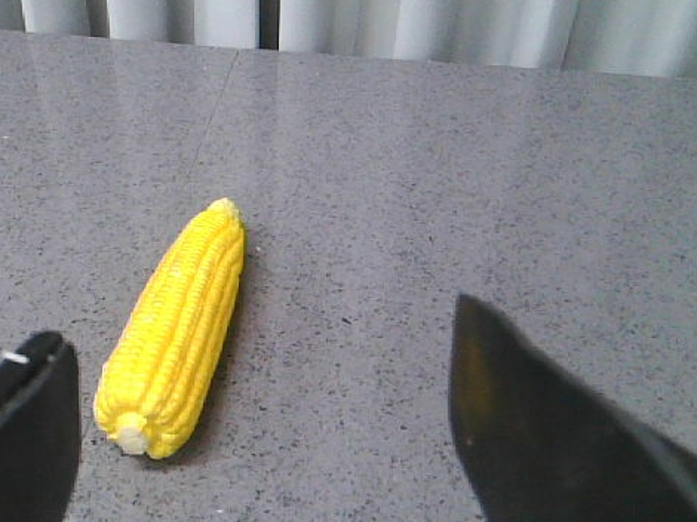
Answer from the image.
the corn side-to-side offset:
left 4.3 centimeters
the corn distance along gripper axis:
20.5 centimeters
